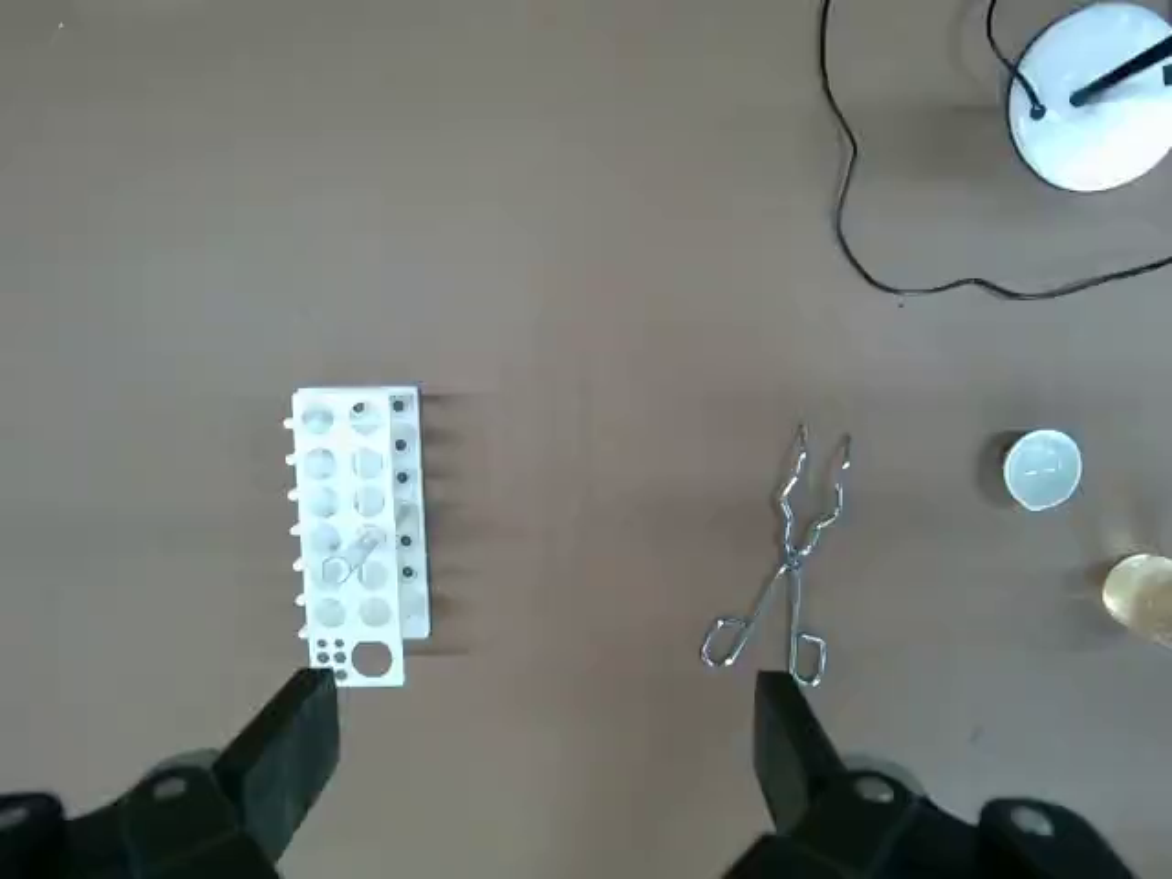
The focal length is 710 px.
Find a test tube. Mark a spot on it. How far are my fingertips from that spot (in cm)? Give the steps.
Where the fingertips would meet: at (551, 680), depth ≈ 15.6 cm
Test tube: at (339, 566), depth ≈ 51.8 cm
Ahead = object depth - fingertip depth = 51.8 - 15.6 = 36.2 cm
Right of the fingertips ≈ -17.4 cm
Down from the fingertips ≈ 3.5 cm
Straight-line distance = sqrt(ahead^2 + right^2 + down^2) = sqrt(36.2^2 + (-17.4)^2 + 3.5^2) = 40.3 cm
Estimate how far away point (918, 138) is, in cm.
57.1
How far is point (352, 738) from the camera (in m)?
0.64
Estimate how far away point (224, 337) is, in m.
0.59
